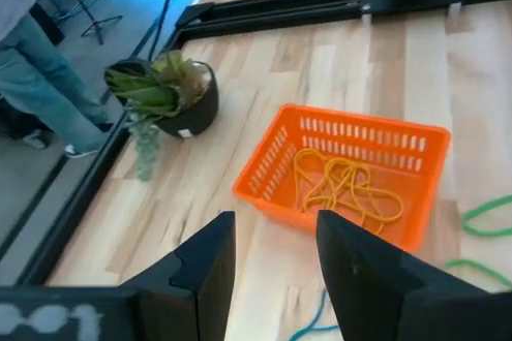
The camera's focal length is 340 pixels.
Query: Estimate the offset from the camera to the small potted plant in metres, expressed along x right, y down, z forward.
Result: (-0.092, -0.085, 0.368)
